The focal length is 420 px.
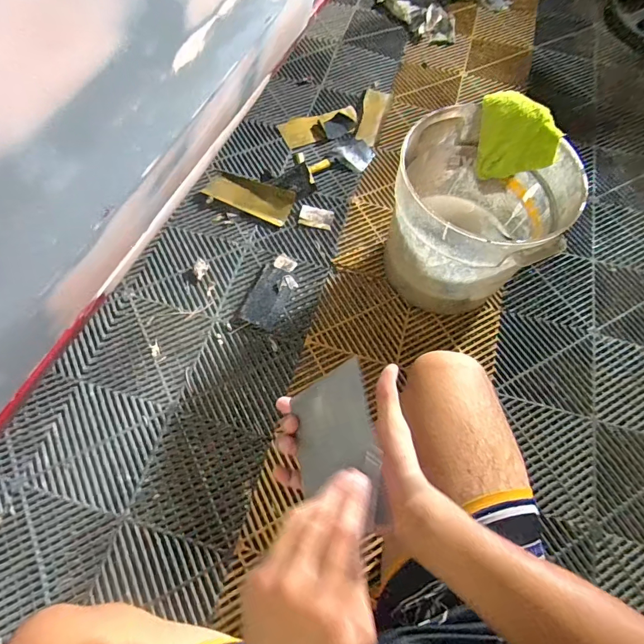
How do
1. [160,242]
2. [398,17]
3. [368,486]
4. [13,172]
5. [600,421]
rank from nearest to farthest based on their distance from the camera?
[368,486] < [13,172] < [600,421] < [160,242] < [398,17]

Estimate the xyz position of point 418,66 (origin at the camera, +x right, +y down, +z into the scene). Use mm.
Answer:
(270, -718, 1166)

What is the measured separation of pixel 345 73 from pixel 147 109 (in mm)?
838

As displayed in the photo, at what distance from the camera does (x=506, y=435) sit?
49.6 cm

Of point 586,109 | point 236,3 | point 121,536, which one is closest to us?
point 236,3

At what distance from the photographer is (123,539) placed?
0.69 m

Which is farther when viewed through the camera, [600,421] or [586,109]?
[586,109]

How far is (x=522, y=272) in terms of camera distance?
927 millimetres

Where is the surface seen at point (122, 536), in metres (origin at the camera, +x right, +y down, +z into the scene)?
(-0.332, 0.357, 0.692)

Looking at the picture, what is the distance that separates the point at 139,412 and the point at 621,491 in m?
0.88

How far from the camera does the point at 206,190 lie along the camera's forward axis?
982 mm

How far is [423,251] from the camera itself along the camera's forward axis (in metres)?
0.73

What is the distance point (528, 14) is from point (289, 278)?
1084 millimetres

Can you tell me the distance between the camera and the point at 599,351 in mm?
839

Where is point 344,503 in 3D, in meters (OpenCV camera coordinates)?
(0.016, 0.131, 0.300)

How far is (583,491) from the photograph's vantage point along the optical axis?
726mm

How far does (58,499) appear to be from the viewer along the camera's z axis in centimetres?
71.7

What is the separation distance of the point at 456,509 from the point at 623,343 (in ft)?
2.33

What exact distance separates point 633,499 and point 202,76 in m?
0.95

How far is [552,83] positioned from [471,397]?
1.16 meters

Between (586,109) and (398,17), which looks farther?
(398,17)

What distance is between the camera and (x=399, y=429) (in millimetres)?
381

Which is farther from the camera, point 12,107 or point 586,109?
point 586,109
